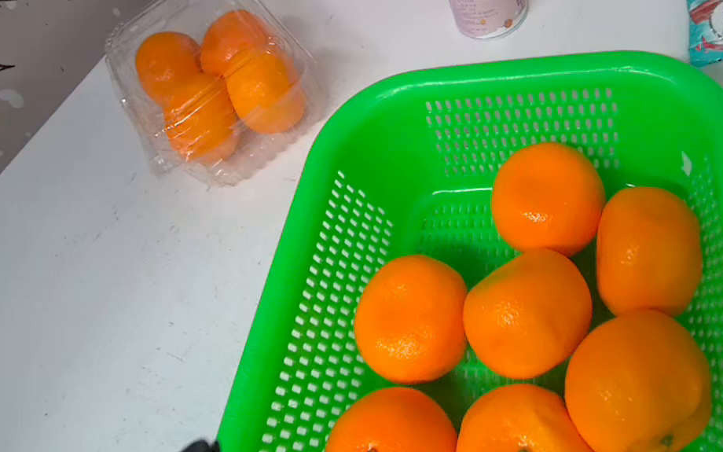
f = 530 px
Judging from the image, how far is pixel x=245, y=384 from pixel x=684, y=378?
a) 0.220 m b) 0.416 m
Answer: a)
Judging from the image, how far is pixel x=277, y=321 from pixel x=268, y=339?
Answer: 0.010 m
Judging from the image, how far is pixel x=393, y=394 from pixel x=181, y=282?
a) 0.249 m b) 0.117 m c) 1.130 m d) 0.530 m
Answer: a)
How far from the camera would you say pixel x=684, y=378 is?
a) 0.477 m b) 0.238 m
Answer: b)
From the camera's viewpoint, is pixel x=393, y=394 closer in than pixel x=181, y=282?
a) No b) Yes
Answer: b)
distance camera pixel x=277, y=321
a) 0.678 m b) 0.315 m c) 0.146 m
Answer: b)
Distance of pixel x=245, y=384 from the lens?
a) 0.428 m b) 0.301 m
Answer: b)
